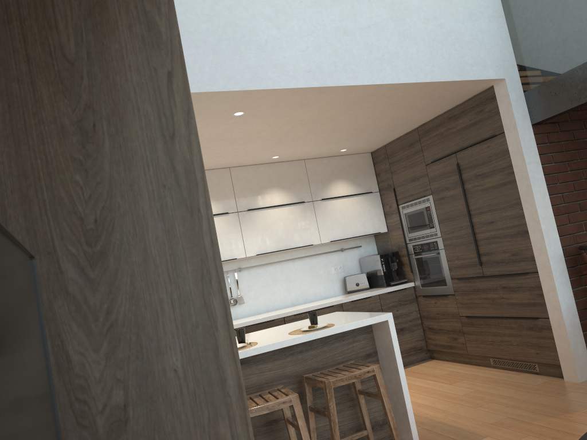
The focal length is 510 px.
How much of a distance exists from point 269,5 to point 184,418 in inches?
127

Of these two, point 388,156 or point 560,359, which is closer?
point 560,359

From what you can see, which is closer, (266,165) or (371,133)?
(371,133)

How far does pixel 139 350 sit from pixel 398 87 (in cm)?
352

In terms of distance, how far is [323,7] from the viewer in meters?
3.49

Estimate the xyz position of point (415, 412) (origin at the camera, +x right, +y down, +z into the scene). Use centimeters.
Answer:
(93, 147, 388)

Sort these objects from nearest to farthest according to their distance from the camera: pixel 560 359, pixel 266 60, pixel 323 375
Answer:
pixel 323 375 → pixel 266 60 → pixel 560 359

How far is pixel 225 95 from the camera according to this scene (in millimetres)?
3194

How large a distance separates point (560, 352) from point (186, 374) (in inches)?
162

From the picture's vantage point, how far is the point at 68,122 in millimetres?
533

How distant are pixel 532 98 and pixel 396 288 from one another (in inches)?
92.6

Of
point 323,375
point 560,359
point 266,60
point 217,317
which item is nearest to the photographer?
point 217,317

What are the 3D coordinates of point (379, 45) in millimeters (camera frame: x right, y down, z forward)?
(614, -1242, 3617)

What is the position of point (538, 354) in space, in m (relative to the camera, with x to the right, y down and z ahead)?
(1.99, 1.09, 4.12)

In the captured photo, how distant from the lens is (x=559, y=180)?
4073 millimetres

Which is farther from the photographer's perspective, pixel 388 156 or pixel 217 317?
pixel 388 156

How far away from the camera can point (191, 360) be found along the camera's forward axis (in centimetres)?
54

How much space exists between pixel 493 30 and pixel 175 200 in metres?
4.18

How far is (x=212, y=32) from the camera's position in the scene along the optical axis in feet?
10.3

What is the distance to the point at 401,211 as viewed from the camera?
5.55m

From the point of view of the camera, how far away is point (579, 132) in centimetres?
425

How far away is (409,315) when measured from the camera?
5460 millimetres

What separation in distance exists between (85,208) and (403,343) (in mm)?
5218
